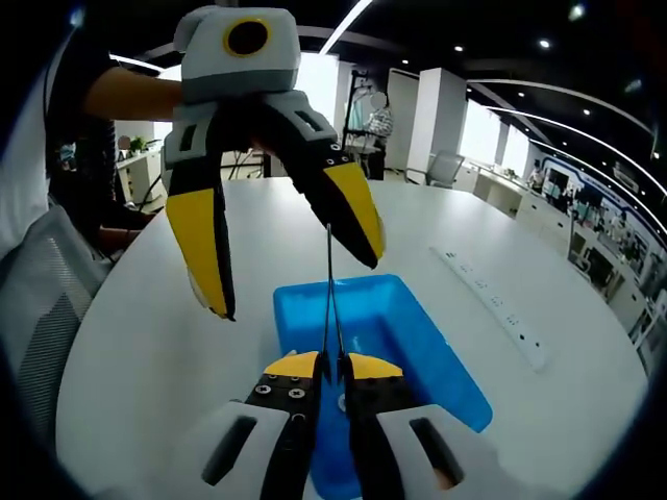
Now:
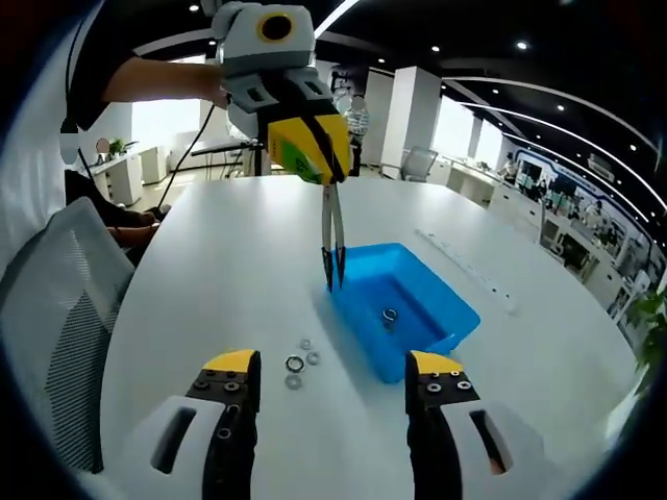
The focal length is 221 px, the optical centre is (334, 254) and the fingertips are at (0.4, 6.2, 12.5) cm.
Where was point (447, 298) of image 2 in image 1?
[451, 368]
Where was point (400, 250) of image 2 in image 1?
[396, 285]
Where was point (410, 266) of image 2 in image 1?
[406, 309]
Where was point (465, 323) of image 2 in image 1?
[476, 418]
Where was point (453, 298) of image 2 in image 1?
[459, 370]
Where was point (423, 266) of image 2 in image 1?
[423, 314]
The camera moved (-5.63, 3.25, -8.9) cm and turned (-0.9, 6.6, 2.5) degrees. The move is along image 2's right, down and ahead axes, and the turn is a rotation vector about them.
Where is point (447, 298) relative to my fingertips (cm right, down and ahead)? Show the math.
Same point in image 1: (451, 368)
Lens distortion: too large to triangulate
Depth ≈ 23.7 cm
Right of the camera ≈ 13.6 cm
Down from the camera ≈ 5.2 cm
From the fingertips = (right, down, depth) - fingertips = (13.6, 5.2, 23.7) - (0.4, 6.2, 12.5) = (13.2, -1.0, 11.2) cm
Between the fingers? no
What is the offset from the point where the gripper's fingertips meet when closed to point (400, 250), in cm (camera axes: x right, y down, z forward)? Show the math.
Same point in image 1: (396, 285)
Lens distortion: small
With the camera's turn undone = (396, 285) rotated by (0.9, -6.6, -2.5) degrees = (370, 279)
Disparity in x = 370 - 400 = -30 px
Pixels from centre = 370 - 334 = 36 px
Depth = (focal length × move right - pixels from centre × move ahead) / disparity = (221 × (-5.63) - 36 × (-8.9)) / (-30) = (-1244.23 - (-320.4)) / (-30) = -923.83 / (-30) = 30.8 cm
Right of the camera ≈ 9.5 cm
Down from the camera ≈ -0.6 cm
From the fingertips = (right, down, depth) - fingertips = (9.5, -0.6, 30.8) - (0.4, 6.2, 12.5) = (9.1, -6.8, 18.3) cm
Between the fingers? no
